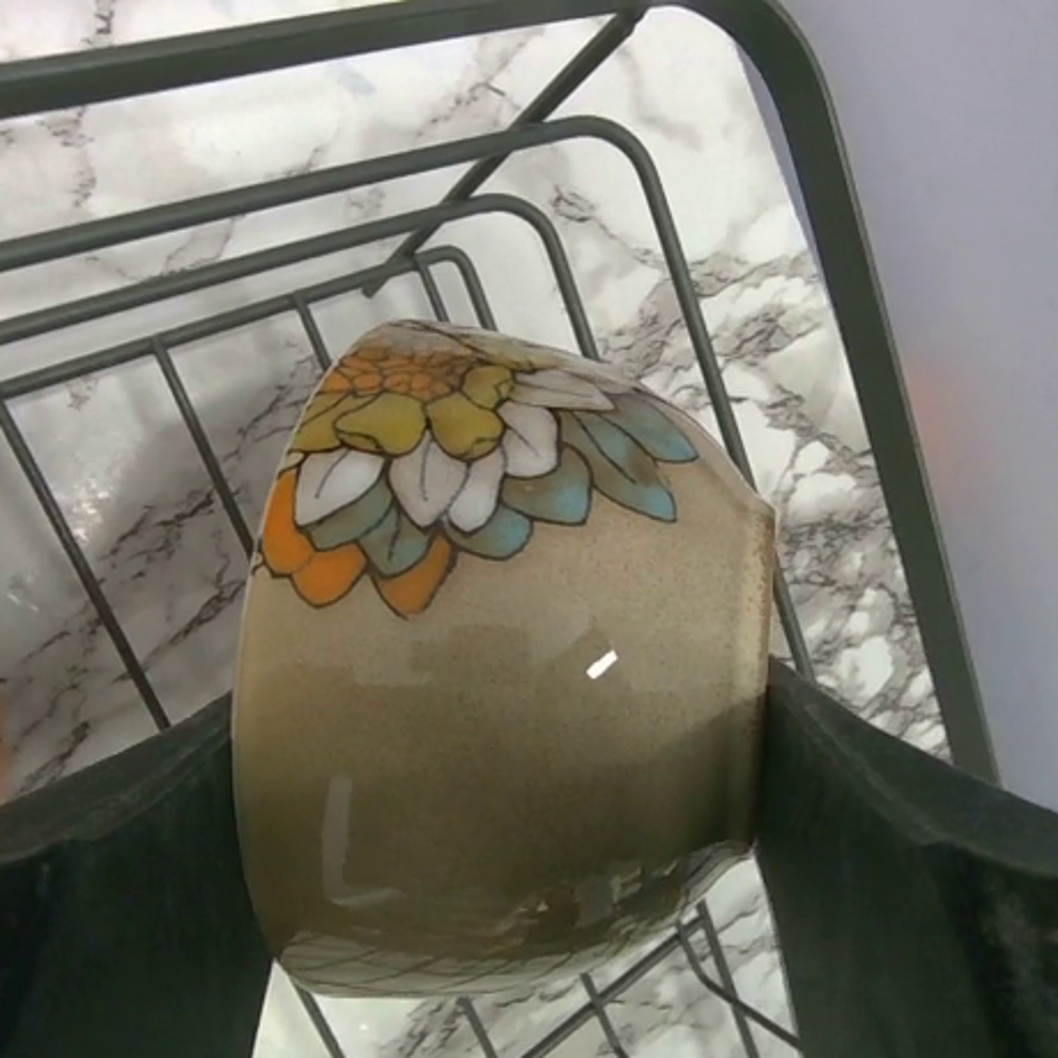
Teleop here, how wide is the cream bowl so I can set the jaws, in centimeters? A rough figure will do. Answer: I'd say 6 cm.
